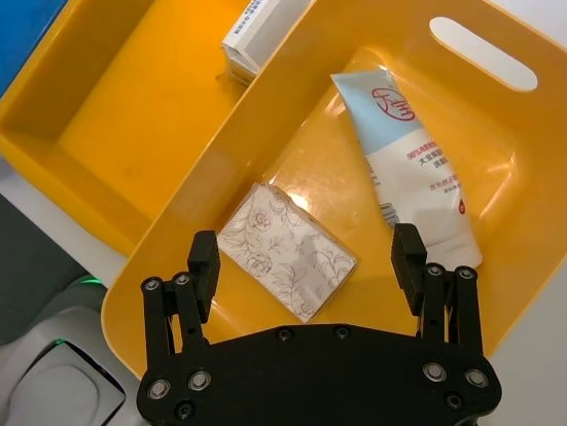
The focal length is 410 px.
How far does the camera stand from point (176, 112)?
0.36 meters

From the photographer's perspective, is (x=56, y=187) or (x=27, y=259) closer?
(x=56, y=187)

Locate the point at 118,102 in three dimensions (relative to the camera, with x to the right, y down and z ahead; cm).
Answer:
(-15.3, -10.3, 37.5)

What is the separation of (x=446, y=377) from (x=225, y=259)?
259mm

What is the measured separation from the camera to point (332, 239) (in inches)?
12.38

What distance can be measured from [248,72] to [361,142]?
9.3 centimetres

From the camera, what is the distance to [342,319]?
0.33 meters

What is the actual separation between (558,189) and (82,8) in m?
0.37

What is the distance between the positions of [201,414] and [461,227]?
236 mm

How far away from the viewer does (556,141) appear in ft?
0.85

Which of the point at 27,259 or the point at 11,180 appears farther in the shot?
the point at 27,259

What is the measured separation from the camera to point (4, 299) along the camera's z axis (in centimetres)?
124.4

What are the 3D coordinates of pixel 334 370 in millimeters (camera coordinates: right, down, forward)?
(14, 42, 108)

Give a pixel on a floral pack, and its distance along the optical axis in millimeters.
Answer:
[285,253], 317 millimeters

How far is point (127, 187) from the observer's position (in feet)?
1.23

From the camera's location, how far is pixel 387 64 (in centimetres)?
31.8

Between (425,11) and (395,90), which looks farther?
(395,90)

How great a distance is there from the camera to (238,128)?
24.6 cm
